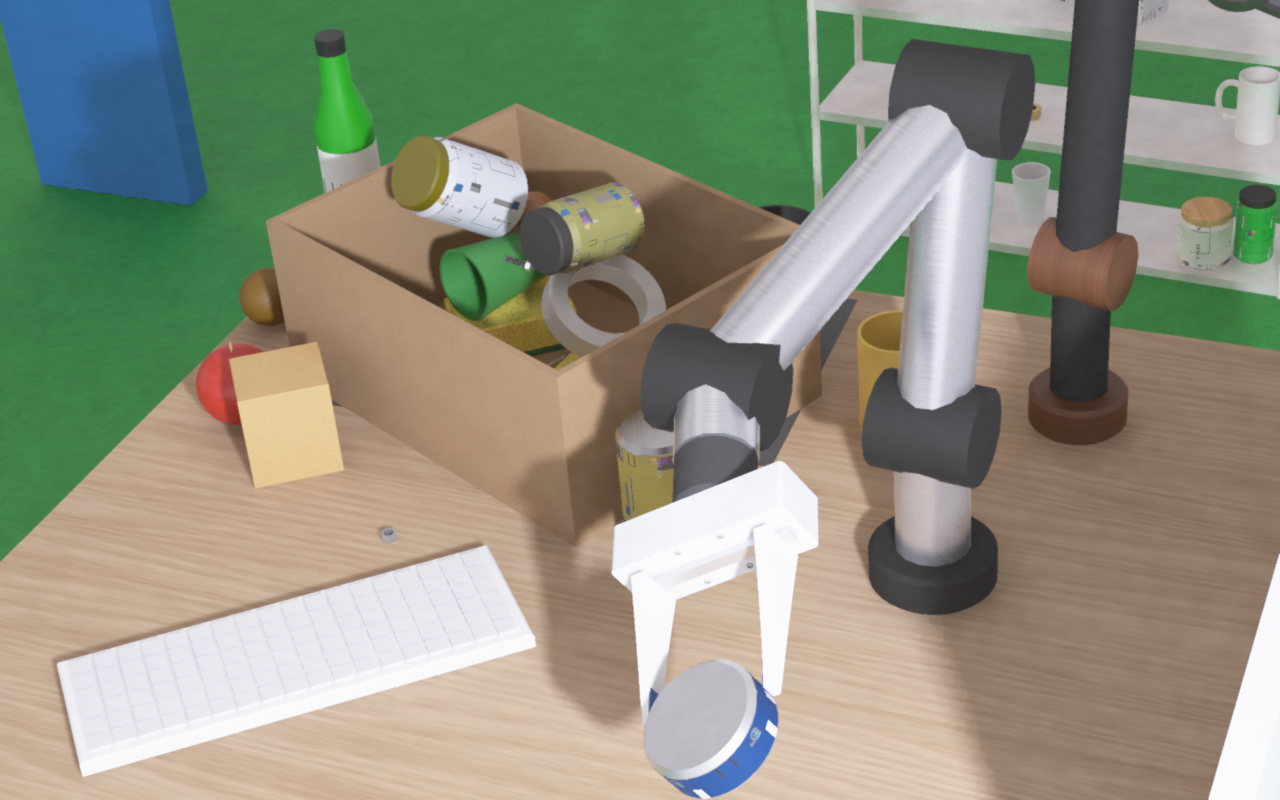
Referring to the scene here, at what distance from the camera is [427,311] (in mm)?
1925

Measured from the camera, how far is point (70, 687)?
1.79 meters

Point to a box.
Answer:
[286,414]

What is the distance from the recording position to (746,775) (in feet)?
4.66

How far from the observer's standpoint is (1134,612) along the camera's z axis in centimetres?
178.7

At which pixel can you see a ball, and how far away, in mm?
[262,298], 2211 mm

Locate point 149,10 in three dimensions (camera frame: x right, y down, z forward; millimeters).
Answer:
(-879, -698, 4100)

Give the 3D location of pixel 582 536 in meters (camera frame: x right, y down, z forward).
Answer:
(-0.048, 0.114, 1.911)

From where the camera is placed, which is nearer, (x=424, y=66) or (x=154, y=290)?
(x=154, y=290)

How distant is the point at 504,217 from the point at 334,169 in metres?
0.26

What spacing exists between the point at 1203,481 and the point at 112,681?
90.8cm

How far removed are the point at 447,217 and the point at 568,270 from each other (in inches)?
5.41

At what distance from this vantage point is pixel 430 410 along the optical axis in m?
2.00

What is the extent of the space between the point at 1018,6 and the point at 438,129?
1268 mm

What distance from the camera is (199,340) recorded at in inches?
154.07

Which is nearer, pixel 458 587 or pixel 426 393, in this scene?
pixel 458 587

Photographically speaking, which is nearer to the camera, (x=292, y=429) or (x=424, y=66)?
(x=292, y=429)

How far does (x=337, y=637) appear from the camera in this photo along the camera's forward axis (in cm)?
180.9

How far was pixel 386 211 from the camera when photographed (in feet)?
7.08
